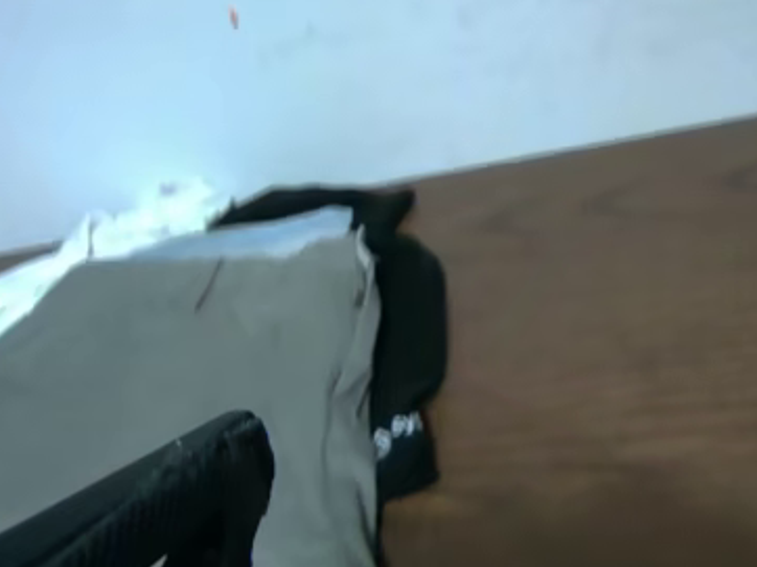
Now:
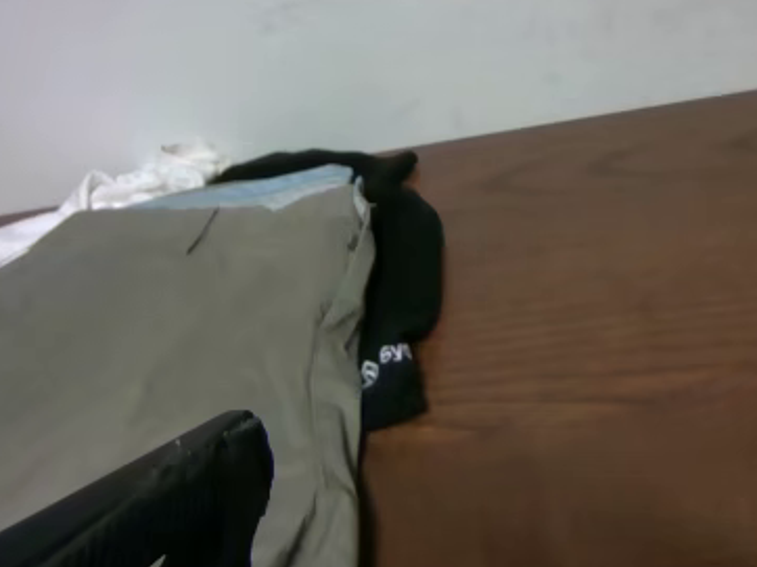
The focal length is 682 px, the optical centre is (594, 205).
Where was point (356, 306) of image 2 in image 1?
[365, 369]
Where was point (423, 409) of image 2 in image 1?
[435, 477]
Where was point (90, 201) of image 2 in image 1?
[92, 245]
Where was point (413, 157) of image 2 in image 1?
[411, 195]
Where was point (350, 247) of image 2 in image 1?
[356, 305]
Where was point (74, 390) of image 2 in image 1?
[94, 470]
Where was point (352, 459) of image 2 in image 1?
[370, 535]
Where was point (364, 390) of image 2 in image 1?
[378, 462]
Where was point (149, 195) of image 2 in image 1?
[151, 238]
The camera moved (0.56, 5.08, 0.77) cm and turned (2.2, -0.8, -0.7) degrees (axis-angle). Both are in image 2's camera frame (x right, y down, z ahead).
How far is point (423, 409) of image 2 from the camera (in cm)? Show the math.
Match in image 1: (435, 477)
Lens distortion: small
With the camera's turn undone = (435, 477) rotated by (-2.2, 0.8, 0.7) degrees = (439, 505)
Disparity in y = 505 - 409 = 96 px
Pixels from centre = 505 - 205 = 300 px
Depth = (focal length × move down - pixels from centre × move ahead) / disparity = (682 × 5.08 - 300 × 0.77) / 96 = (3464.56 - 231) / 96 = 3233.56 / 96 = 33.7 cm
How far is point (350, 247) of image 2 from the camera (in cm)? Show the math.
Match in image 1: (356, 305)
Lens distortion: small
With the camera's turn undone = (356, 305) rotated by (-2.2, 0.8, 0.7) degrees = (364, 328)
Disparity in y = 328 - 247 = 81 px
Pixels from centre = 328 - 205 = 123 px
Depth = (focal length × move down - pixels from centre × move ahead) / disparity = (682 × 5.08 - 123 × 0.77) / 81 = (3464.56 - 94.71) / 81 = 3369.85 / 81 = 41.6 cm
